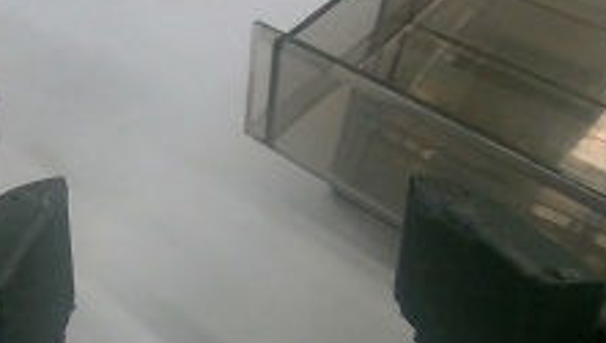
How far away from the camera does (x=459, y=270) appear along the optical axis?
0.294ft

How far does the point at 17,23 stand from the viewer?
27.9cm

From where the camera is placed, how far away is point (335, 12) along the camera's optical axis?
133mm

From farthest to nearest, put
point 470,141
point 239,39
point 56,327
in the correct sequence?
point 239,39 → point 470,141 → point 56,327

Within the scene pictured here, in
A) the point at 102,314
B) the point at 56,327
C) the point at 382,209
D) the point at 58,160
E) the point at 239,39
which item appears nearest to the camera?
the point at 56,327

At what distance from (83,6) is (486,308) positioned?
27.2cm

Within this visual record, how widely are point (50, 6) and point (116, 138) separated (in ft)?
0.347

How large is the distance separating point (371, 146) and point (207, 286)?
0.093 m

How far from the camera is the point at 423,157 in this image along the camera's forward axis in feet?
0.370

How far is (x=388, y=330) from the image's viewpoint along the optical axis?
0.192 metres

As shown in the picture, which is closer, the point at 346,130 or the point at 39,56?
the point at 346,130

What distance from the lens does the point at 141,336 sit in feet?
0.574

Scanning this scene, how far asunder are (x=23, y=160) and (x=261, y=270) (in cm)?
10.3

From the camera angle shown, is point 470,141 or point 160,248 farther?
point 160,248

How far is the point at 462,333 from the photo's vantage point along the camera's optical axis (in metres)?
0.089

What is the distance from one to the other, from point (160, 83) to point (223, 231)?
87 millimetres

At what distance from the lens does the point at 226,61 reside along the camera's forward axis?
278mm

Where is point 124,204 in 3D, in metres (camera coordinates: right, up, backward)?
(-0.065, -0.012, -0.210)

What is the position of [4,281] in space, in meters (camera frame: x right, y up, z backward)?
(-0.035, -0.013, -0.064)

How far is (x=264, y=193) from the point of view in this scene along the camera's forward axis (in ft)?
0.736

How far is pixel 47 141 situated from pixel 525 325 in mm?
199

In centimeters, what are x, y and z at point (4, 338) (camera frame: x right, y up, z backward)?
(-3.5, -2.0, -6.4)

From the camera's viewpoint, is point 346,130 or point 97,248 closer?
point 346,130
